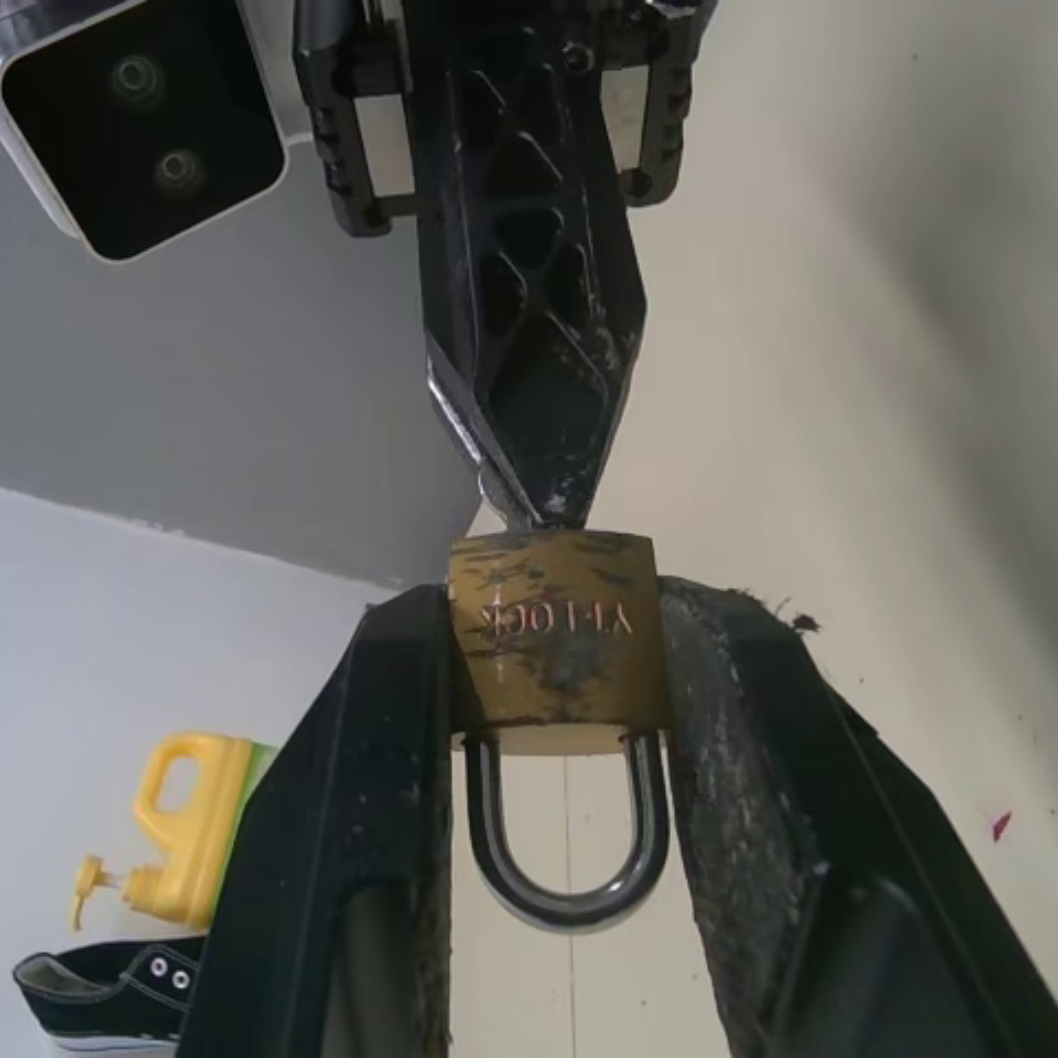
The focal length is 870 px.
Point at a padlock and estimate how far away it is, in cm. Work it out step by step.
Pixel: (556, 616)
Edge pixels: (555, 530), (568, 930)
Size in pixels = √((568 - 555)² + (930 - 530)²) = 400 px
Actual size ≈ 4.3 cm
Depth = focal length × actual size / size in pixels = 870 × 4.3 / 400 = 9.4 cm
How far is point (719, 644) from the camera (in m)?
0.077
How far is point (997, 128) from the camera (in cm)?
22.1
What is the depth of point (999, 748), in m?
0.172
